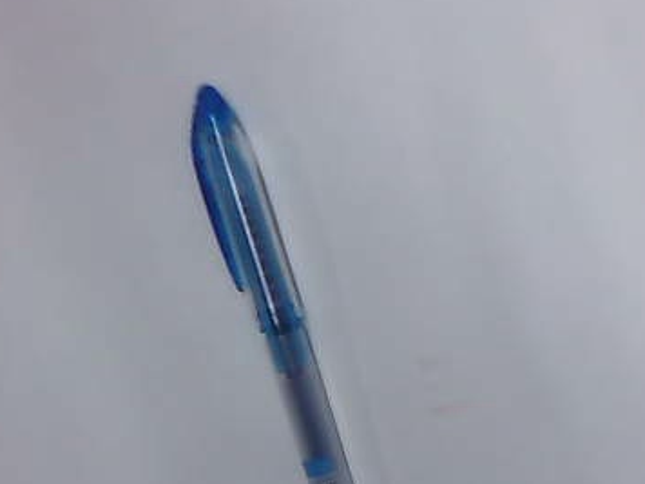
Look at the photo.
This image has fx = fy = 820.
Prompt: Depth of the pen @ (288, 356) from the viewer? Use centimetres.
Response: Measured from the camera, the pen @ (288, 356) is 22.0 cm away.

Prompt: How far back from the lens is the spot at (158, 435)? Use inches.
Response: The camera is separated from the spot at (158, 435) by 9.2 in.

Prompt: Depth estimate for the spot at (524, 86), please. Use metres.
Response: The depth of the spot at (524, 86) is 0.220 m.

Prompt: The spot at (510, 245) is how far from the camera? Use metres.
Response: The camera sees the spot at (510, 245) at a depth of 0.220 m.

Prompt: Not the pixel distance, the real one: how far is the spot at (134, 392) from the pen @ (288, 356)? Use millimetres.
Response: The pen @ (288, 356) lies at a distance from the spot at (134, 392) of about 47 mm.

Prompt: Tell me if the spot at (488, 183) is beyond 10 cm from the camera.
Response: yes

